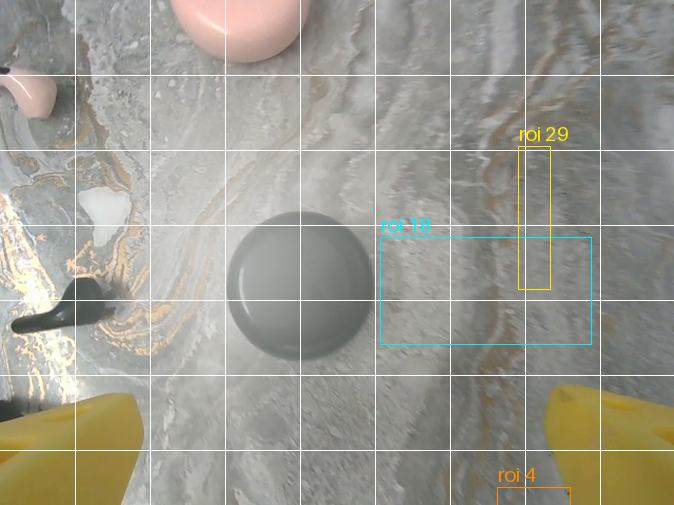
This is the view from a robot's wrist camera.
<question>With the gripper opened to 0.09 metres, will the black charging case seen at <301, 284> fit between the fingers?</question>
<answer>yes</answer>
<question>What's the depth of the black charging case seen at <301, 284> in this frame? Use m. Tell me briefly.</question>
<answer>Around 0.132 metres.</answer>
